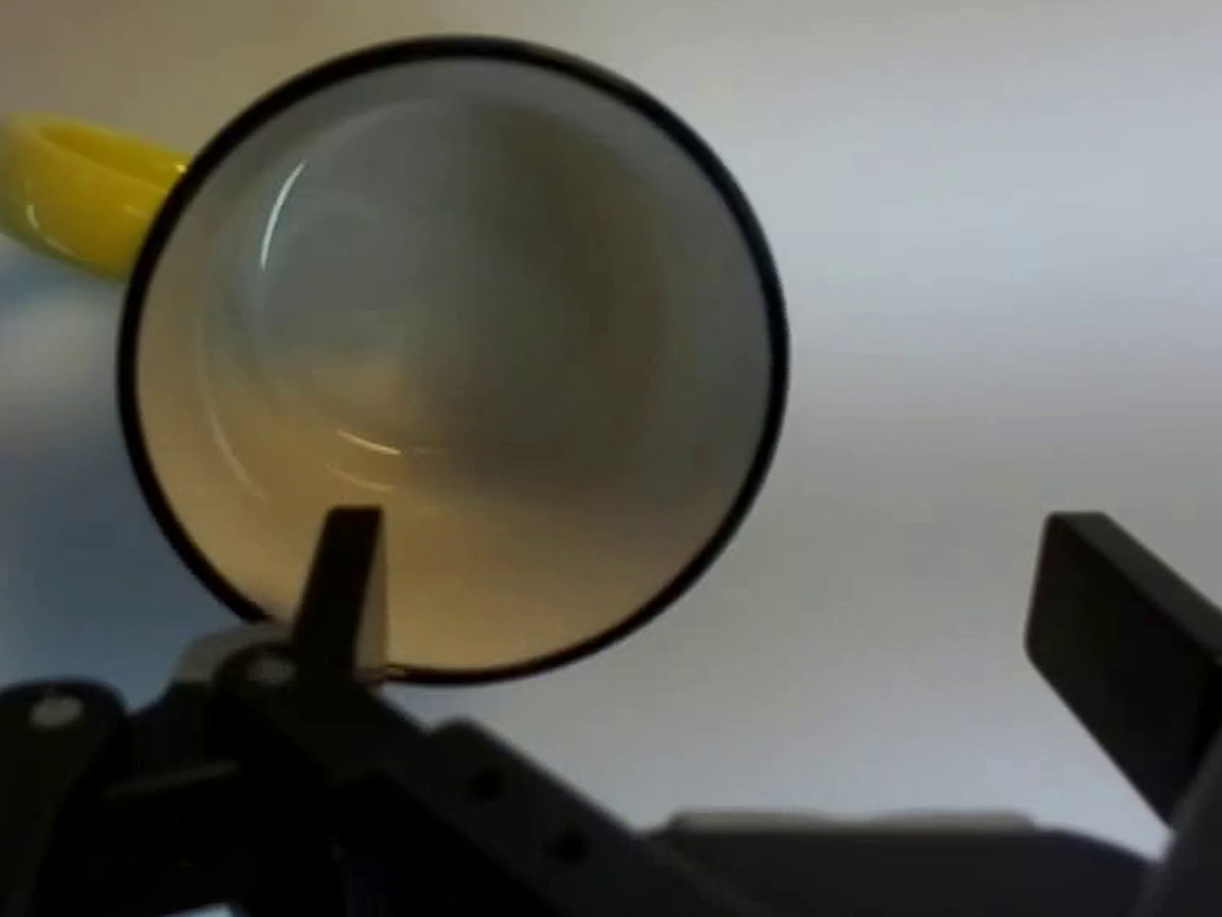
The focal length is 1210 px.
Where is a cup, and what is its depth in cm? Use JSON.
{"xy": [451, 339], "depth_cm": 25.5}
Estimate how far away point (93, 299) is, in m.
0.254
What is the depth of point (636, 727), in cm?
29.4
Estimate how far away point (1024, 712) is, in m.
0.303
